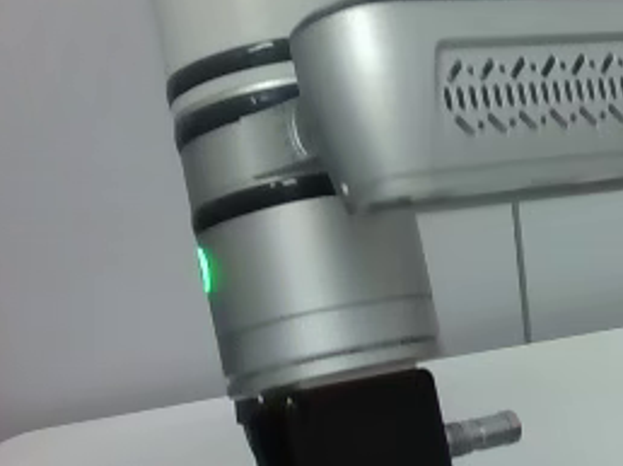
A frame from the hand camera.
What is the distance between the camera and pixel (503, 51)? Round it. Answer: 33 cm
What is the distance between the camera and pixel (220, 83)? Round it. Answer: 36 cm
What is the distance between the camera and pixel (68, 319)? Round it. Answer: 78 cm
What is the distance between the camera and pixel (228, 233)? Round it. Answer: 35 cm
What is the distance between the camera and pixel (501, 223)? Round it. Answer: 79 cm
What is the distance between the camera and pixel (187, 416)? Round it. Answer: 77 cm
